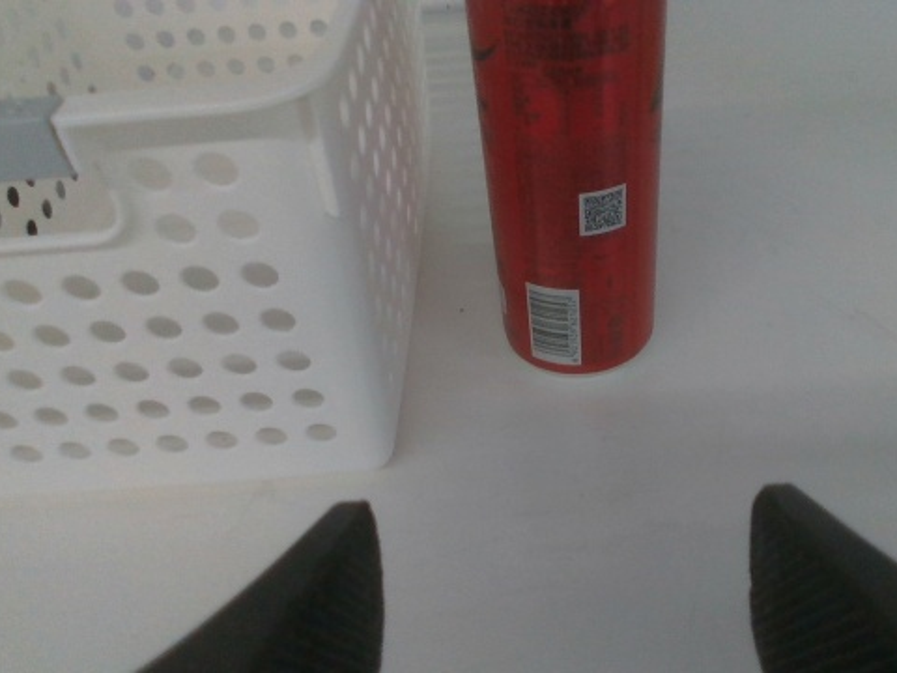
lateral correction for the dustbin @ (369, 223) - left
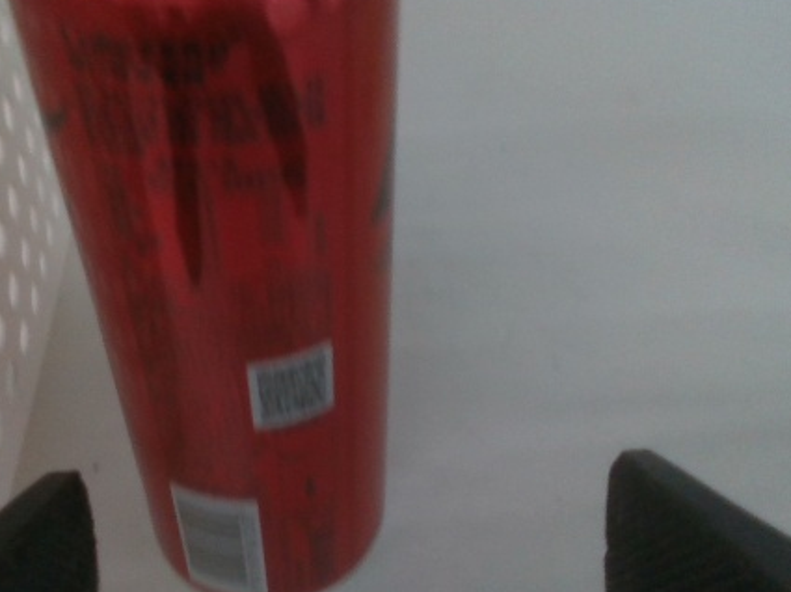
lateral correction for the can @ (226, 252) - left
